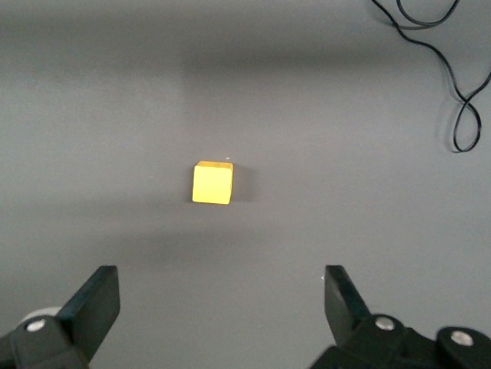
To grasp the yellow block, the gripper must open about 0.05 m.
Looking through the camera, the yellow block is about 0.48 m away.
